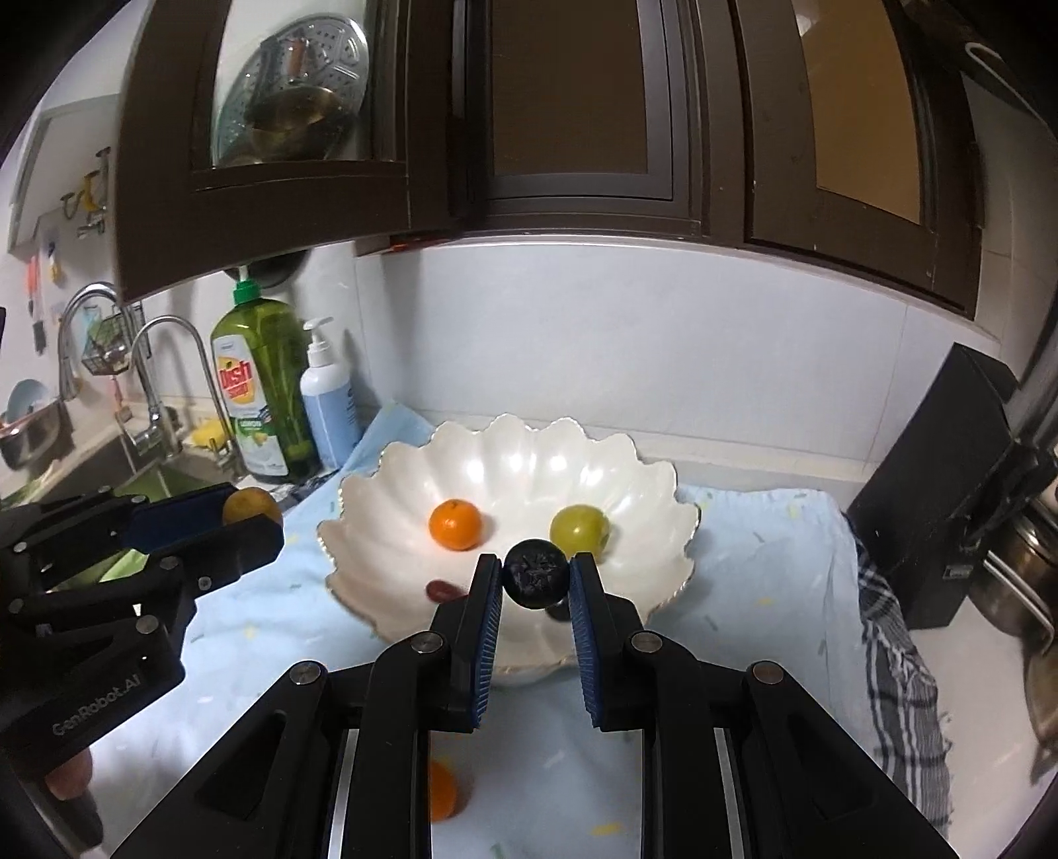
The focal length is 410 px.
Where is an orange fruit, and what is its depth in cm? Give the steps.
Position in the image: (453, 520)
Edges: (428, 524), (482, 524)
Apparent size = 482 - 428 = 54 px
Actual size ~ 4.6 cm
Depth = focal length * actual size / apparent size = 410 * 4.6 / 54 = 34.9 cm
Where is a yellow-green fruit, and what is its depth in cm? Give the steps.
Position in the image: (578, 526)
Edges: (550, 528), (609, 534)
Apparent size = sqrt((609 - 550)**2 + (534 - 528)**2) = 59 px
Actual size ~ 4.5 cm
Depth = focal length * actual size / apparent size = 410 * 4.5 / 59 = 31.3 cm
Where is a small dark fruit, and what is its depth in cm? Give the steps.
Position in the image: (534, 567)
Edges: (535, 538), (535, 608)
Apparent size = 608 - 538 = 70 px
Actual size ~ 2.2 cm
Depth = focal length * actual size / apparent size = 410 * 2.2 / 70 = 12.9 cm
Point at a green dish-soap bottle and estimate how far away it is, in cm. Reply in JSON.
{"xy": [258, 341], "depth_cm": 35.1}
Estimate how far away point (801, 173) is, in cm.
27.7
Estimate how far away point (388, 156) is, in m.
0.290
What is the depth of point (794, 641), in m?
0.238
